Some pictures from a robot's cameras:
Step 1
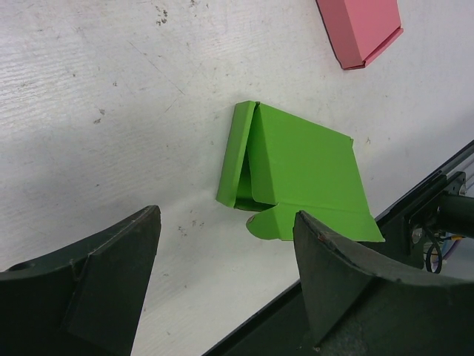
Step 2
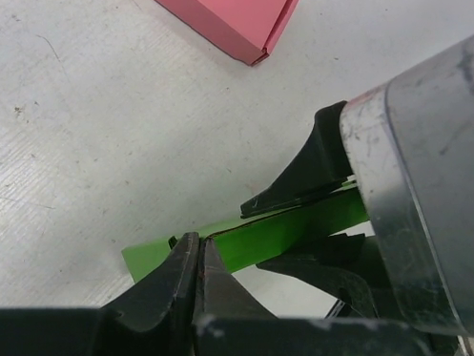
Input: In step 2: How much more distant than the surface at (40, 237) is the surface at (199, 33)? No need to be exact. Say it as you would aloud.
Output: sixty-four millimetres
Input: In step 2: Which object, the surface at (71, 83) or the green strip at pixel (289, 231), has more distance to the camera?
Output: the surface at (71, 83)
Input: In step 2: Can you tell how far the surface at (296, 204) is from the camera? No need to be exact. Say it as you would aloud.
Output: one hundred eighty-seven millimetres
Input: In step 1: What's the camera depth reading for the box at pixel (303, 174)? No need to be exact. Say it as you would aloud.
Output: two hundred fifteen millimetres
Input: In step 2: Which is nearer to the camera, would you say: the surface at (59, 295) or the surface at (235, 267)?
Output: the surface at (235, 267)
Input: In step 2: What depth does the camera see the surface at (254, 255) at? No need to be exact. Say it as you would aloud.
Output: one hundred seventy-eight millimetres
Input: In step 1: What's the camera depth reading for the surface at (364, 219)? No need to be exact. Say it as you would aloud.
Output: two hundred forty millimetres
